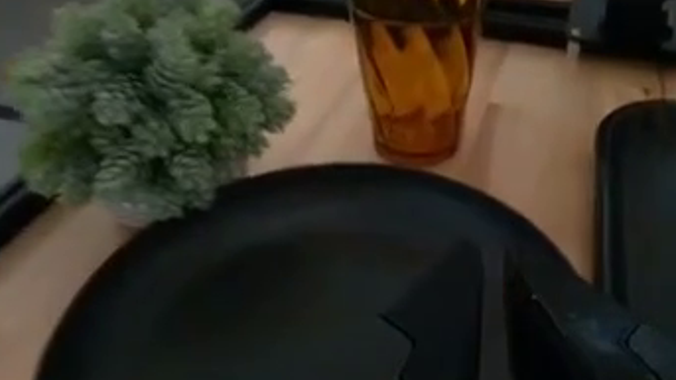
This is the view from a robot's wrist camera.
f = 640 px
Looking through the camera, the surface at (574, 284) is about 8.3 centimetres away.
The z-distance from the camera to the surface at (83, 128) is 32.8 centimetres.
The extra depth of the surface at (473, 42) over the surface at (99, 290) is 5.2 centimetres.
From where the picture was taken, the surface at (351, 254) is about 36.7 centimetres away.
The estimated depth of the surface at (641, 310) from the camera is 32.1 centimetres.
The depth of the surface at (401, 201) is 37.7 centimetres.
